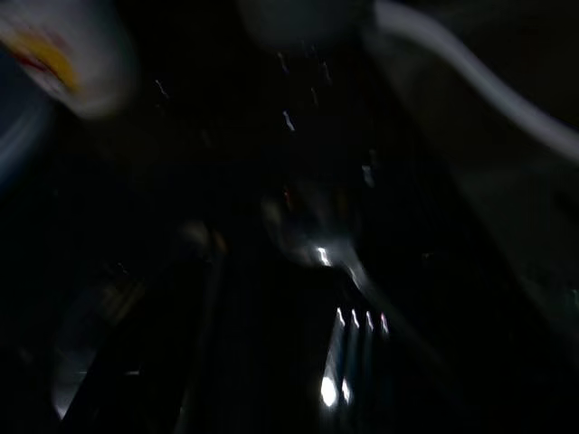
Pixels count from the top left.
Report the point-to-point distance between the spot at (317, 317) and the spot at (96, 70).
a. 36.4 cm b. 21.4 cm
b. 21.4 cm
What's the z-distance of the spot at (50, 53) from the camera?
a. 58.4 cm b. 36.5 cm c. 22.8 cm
c. 22.8 cm
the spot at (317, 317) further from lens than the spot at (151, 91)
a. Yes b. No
b. No
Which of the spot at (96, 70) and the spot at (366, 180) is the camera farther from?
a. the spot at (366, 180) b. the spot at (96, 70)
b. the spot at (96, 70)
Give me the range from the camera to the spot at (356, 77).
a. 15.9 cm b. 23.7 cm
b. 23.7 cm
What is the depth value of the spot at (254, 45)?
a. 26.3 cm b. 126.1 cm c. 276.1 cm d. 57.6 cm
a. 26.3 cm
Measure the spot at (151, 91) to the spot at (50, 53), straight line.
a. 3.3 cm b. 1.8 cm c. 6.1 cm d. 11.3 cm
c. 6.1 cm
